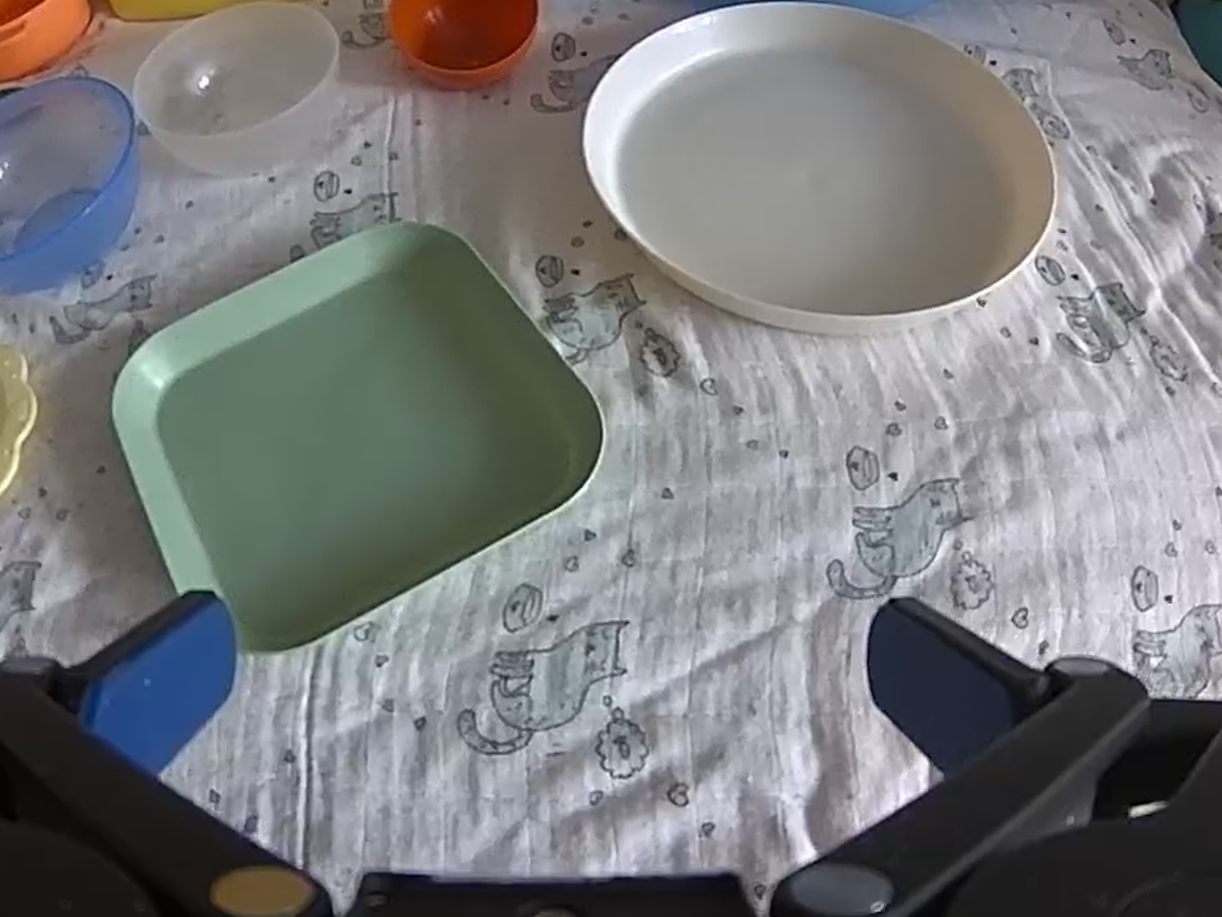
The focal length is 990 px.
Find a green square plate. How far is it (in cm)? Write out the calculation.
Position in the image: (357, 428)
Opposite edges: (152, 534), (533, 323)
Apparent size = √((533 − 152)² + (534 − 323)²) = 436 px
True size ≈ 14.4 cm
Depth = focal length × true size / apparent size = 990 × 14.4 / 436 = 32.7 cm
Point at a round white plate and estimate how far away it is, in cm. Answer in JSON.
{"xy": [823, 168], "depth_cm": 37.9}
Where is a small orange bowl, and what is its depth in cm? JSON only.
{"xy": [464, 17], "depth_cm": 43.0}
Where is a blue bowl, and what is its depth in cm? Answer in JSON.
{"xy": [27, 180], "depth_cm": 40.2}
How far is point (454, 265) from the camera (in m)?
0.354
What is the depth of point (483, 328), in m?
0.340
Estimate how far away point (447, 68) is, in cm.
43.0
